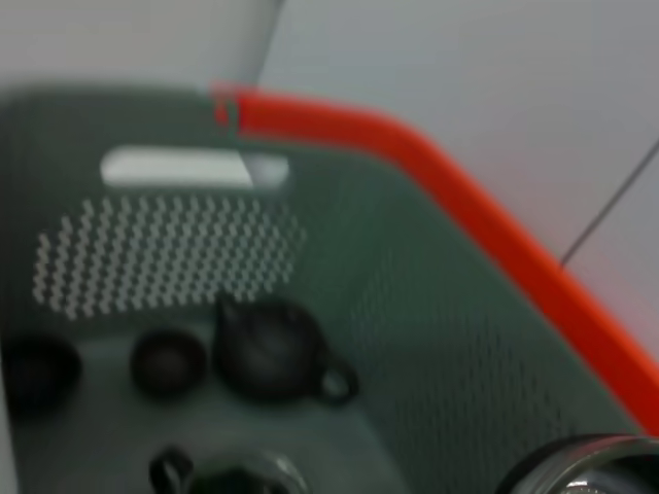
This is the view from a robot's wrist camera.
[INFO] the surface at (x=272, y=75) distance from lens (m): 0.625
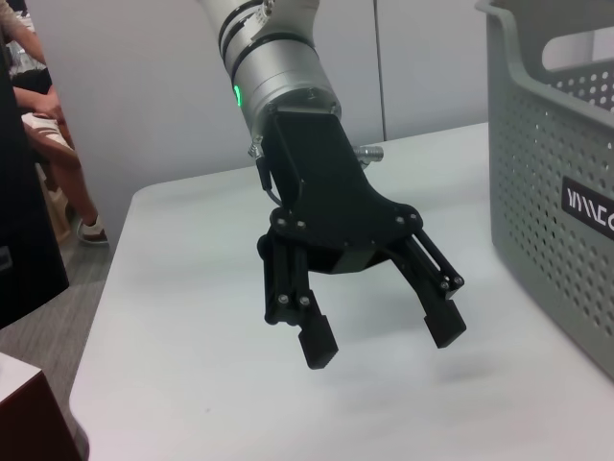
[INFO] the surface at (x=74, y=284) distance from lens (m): 2.023
